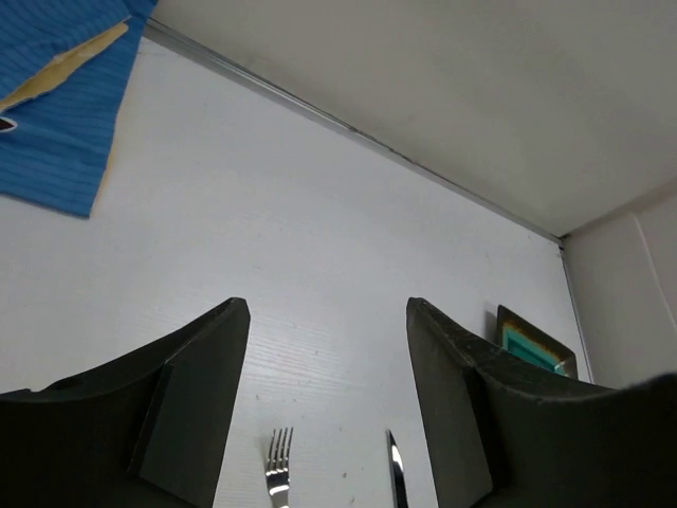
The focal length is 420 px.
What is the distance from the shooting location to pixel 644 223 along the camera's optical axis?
858mm

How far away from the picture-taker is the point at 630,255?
33.94 inches

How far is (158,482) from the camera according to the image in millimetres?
77

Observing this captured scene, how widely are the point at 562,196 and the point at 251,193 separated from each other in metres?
0.663

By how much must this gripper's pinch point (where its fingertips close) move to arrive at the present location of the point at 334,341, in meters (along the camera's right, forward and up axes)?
(-0.002, 0.359, -0.083)

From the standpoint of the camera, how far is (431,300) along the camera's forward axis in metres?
0.630

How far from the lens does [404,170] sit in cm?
72.2

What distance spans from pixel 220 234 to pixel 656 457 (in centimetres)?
47.4

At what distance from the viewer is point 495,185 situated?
0.830 metres

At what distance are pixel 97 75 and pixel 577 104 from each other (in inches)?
26.60

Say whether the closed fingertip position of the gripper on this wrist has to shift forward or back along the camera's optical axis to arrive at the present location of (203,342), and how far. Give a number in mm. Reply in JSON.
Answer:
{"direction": "back", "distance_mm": 48}

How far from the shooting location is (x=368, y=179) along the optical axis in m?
0.660

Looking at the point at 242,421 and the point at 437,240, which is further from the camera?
the point at 437,240

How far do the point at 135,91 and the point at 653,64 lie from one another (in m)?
0.701

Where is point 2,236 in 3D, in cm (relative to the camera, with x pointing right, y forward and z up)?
(-29.8, 36.0, 2.1)

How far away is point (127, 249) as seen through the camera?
41.5 centimetres

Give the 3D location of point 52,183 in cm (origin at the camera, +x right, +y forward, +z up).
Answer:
(-27.9, 39.5, 7.4)

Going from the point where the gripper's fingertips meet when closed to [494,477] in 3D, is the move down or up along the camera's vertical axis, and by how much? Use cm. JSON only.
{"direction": "down", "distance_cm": 2.0}

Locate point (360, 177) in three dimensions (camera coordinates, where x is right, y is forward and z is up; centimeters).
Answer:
(3.0, 65.0, 13.0)

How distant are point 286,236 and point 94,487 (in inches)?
18.55

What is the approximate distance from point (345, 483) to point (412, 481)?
9.5 cm

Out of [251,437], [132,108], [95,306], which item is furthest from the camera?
[132,108]

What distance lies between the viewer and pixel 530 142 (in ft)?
2.370

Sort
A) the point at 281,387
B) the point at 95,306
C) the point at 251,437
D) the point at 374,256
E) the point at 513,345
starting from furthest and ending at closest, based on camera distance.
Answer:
the point at 513,345 > the point at 374,256 > the point at 281,387 > the point at 251,437 > the point at 95,306

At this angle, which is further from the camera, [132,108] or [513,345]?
[513,345]

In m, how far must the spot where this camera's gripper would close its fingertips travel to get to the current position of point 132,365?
0.075

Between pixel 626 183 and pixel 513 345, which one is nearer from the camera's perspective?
pixel 513 345
